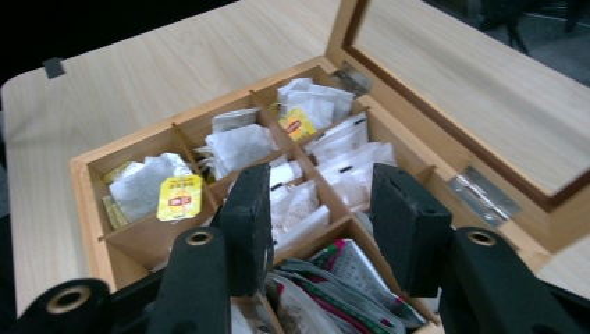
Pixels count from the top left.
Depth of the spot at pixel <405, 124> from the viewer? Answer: 0.228 meters
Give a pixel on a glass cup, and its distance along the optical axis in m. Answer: not in view
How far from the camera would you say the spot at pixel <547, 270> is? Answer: 0.236 meters
